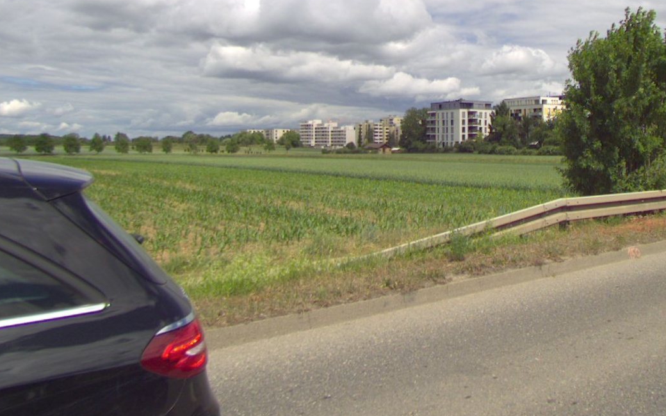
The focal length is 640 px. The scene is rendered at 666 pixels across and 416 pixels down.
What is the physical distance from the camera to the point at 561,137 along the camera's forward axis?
10.4m

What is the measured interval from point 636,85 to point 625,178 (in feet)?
5.02

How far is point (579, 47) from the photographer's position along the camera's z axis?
36.2ft

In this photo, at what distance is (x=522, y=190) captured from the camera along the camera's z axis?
32.4m

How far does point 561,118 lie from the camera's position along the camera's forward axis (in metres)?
10.7

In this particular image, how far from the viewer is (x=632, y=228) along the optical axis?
8.76m

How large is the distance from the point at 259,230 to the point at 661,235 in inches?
530

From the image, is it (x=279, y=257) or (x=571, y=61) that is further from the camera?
(x=279, y=257)

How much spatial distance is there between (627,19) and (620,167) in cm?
248

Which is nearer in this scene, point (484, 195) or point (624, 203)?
point (624, 203)

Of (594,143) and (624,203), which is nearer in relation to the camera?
(624,203)

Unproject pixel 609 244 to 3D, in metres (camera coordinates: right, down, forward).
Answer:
(3.49, 0.45, 7.78)

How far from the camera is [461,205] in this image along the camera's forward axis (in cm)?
2338

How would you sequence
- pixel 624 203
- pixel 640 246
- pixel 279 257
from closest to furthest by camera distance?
pixel 640 246 < pixel 624 203 < pixel 279 257

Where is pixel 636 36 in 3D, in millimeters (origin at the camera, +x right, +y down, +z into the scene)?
(5035, -2713, 9933)

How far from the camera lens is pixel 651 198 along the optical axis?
9.99 m

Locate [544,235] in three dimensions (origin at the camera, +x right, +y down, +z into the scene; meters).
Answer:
(2.71, 0.35, 8.00)

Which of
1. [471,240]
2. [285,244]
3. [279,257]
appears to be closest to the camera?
[471,240]

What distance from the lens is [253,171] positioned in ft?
184

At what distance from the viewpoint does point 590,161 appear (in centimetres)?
1008

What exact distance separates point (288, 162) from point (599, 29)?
59.4m

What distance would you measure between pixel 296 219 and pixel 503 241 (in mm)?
12563

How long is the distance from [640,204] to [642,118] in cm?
161
